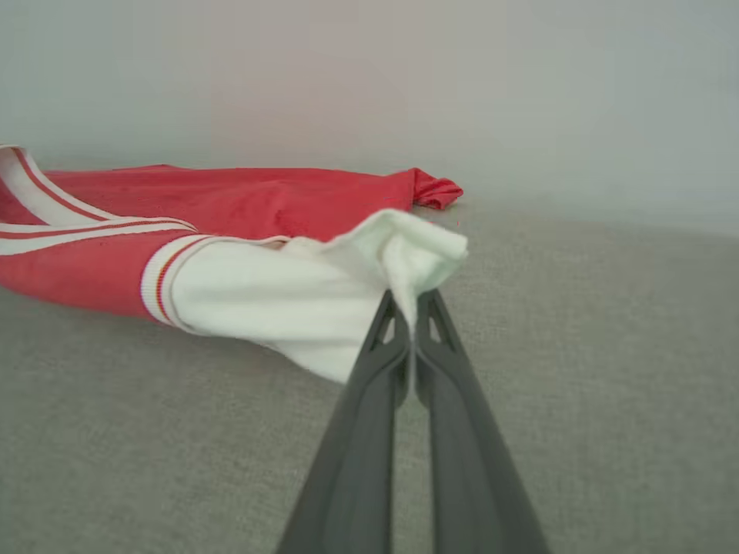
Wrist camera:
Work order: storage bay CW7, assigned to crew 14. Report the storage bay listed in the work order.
The storage bay listed is CW7.

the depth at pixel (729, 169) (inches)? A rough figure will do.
14in

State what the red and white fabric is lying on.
A flat grey surface

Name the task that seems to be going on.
Folding or picking up a garment

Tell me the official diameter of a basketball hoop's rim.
A regulation basketball rim is 18 inches, or about 46 centimetres, in diameter.

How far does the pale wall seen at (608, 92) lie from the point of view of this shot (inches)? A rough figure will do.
13in

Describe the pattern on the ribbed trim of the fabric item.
The ribbed trim is white with red stripes running along it.

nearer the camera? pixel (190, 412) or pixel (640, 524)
pixel (640, 524)

